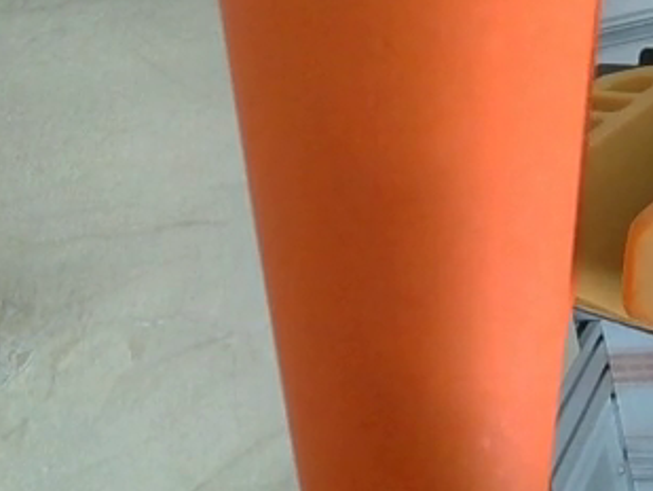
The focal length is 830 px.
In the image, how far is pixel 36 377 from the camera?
252mm

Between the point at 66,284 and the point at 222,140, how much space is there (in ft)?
0.307

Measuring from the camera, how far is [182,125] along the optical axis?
1.025ft

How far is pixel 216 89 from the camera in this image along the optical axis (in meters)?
0.329

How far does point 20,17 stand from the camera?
25.9 cm

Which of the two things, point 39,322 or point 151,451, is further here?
point 151,451

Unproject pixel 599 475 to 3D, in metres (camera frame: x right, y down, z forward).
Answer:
(0.231, 0.195, 0.678)

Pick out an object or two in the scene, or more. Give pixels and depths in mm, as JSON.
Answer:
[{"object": "paper", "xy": [413, 153], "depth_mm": 40}]

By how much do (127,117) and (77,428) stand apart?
0.340 ft

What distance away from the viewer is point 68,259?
26.5 cm

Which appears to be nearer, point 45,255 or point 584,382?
point 45,255

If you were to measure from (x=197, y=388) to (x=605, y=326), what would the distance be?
51.6 centimetres

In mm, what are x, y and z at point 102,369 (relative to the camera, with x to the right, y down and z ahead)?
(-70, 39, 271)

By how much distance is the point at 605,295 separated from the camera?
14.7cm

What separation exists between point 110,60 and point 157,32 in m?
0.027

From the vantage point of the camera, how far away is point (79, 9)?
10.92 inches

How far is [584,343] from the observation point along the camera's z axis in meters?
0.679

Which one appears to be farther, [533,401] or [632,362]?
[632,362]
